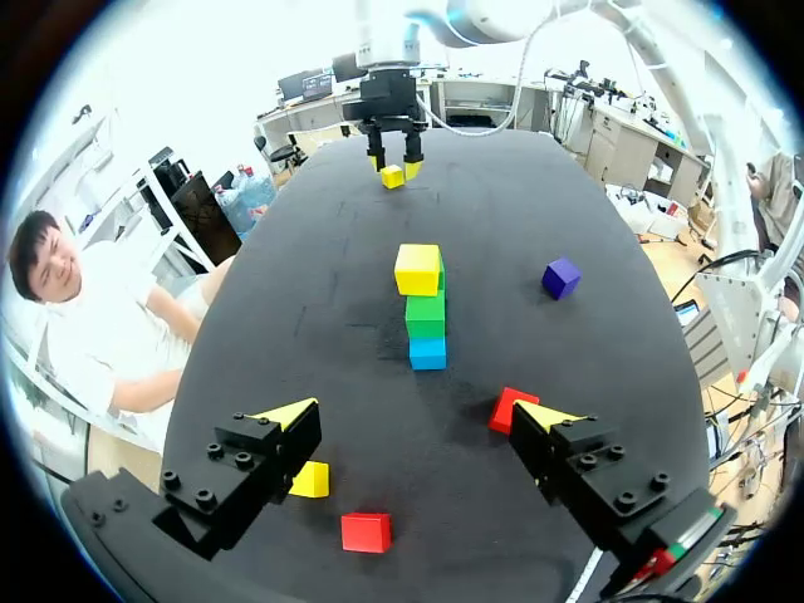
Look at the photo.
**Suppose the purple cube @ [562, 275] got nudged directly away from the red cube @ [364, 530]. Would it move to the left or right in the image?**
Right.

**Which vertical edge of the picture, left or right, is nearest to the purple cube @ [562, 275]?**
Right.

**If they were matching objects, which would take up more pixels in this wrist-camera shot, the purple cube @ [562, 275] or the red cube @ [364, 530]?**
The red cube.

